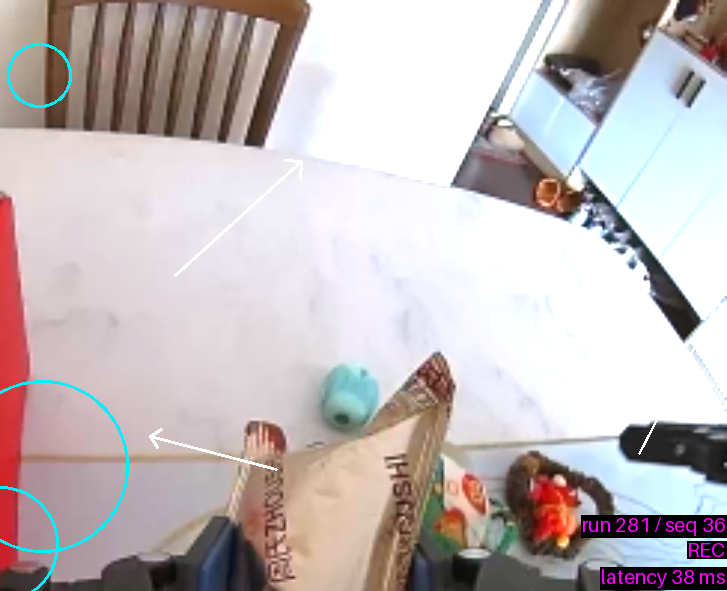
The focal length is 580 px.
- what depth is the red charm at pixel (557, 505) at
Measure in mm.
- Somewhere near 295 millimeters.
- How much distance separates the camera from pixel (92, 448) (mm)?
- The camera is 251 millimeters from pixel (92, 448).
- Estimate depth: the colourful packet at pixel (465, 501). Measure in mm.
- 258 millimeters.
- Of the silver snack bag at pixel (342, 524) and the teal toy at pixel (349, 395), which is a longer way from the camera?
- The teal toy is the more distant one.
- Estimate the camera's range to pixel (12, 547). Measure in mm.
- Roughly 190 millimeters from the viewpoint.
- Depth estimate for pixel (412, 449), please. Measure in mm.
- About 119 millimeters from the camera.
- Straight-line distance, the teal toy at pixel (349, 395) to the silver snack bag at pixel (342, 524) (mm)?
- I get 192 millimeters.
